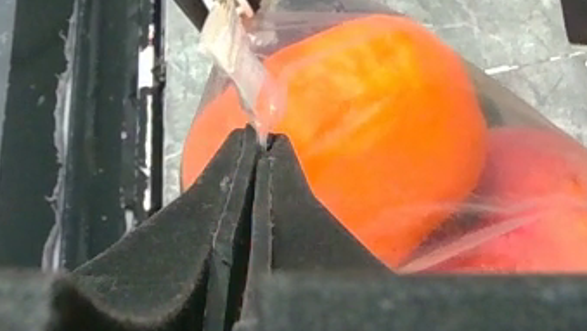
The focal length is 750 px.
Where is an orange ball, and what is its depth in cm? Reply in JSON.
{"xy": [367, 97], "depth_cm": 18.3}
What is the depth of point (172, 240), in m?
0.090
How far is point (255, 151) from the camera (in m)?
0.131
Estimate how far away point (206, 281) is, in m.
0.078
